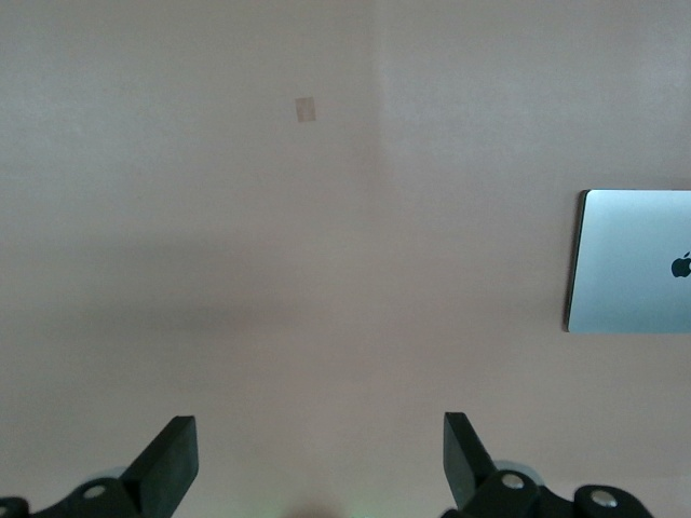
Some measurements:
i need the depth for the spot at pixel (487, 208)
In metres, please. Roughly 0.575 metres from the viewpoint.
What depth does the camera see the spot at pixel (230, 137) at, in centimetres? It's 54.4 centimetres away.
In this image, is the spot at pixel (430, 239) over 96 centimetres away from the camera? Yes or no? No.
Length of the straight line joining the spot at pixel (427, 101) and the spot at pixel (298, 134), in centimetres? Looks like 17.2 centimetres.
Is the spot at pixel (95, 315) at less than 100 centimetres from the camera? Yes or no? Yes.
